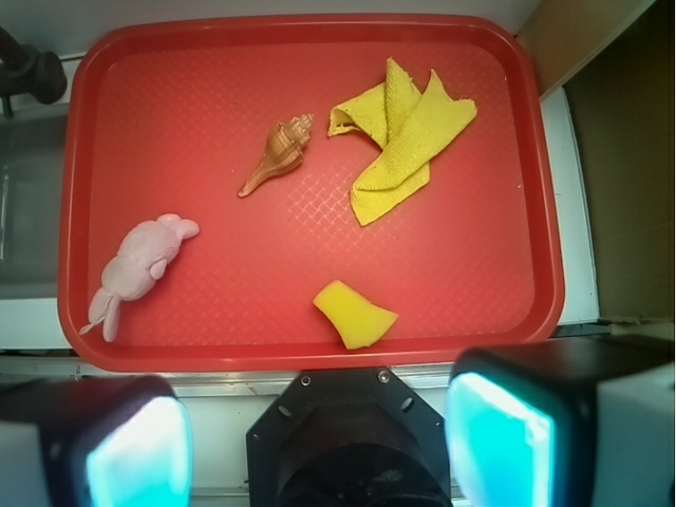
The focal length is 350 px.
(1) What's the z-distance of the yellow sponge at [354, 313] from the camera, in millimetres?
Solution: 269 mm.
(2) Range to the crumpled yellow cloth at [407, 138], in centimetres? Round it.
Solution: 30 cm.
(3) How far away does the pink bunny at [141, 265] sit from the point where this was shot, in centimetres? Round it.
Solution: 26 cm.
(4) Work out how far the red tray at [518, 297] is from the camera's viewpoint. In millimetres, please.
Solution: 311 mm.
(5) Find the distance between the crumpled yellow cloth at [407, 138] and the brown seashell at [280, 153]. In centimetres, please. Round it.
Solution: 11 cm.
